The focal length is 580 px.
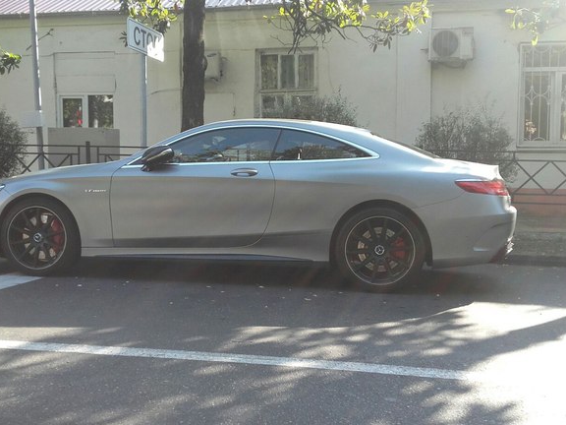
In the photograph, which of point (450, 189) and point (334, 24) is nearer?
point (450, 189)

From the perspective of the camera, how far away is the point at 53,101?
14174mm

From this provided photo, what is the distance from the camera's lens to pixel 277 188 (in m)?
5.49

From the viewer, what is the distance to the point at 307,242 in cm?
547

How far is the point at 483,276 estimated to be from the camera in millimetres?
6343

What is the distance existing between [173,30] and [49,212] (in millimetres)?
8727

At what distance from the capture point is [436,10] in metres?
12.2

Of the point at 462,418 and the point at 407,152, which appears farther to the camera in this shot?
the point at 407,152

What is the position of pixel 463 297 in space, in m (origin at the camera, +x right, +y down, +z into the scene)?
(1.70, 0.80, 5.44)

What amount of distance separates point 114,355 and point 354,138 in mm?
3058

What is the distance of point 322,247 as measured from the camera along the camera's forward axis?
5.46m

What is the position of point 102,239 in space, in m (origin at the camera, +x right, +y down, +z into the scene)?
(-1.83, 0.27, 5.81)

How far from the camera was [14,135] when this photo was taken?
9.91 meters

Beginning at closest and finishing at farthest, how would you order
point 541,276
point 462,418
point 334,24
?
1. point 462,418
2. point 541,276
3. point 334,24

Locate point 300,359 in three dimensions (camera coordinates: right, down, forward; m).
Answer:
(0.11, 0.95, 3.74)

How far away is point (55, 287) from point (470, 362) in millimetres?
3883

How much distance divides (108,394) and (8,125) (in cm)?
808

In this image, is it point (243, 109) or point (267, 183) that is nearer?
point (267, 183)

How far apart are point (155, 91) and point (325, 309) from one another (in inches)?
396

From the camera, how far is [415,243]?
5.31 m

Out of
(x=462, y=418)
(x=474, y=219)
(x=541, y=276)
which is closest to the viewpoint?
(x=462, y=418)

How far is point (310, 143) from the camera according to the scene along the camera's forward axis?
5641mm

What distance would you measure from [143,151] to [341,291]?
7.96 feet
